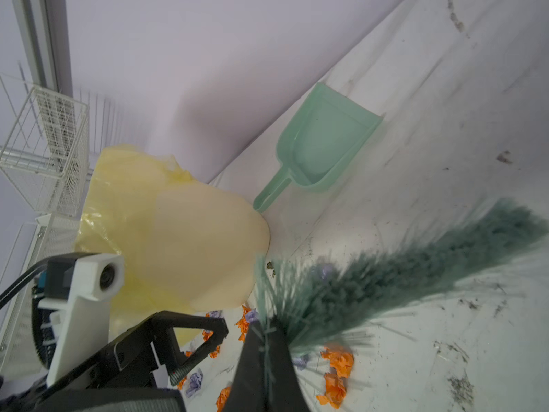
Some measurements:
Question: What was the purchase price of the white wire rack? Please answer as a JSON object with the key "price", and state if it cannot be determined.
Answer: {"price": "cannot be determined from the photo"}

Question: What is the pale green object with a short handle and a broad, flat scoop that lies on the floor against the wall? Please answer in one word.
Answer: Dustpan

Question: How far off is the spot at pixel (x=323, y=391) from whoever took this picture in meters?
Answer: 0.277

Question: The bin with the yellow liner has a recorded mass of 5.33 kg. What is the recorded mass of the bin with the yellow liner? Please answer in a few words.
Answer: 5.33 kg

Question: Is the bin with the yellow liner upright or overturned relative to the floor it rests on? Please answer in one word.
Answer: Upright

